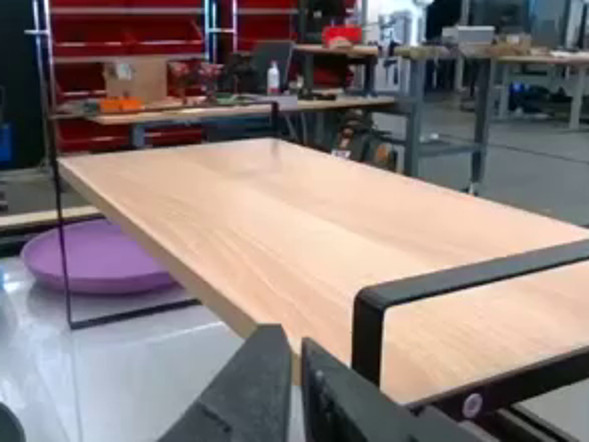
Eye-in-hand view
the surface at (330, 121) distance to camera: 3566 mm.
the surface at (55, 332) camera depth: 528 mm.
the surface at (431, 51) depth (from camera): 3540 mm.
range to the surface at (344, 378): 83 mm.
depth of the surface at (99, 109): 3096 mm.
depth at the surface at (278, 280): 262 mm.
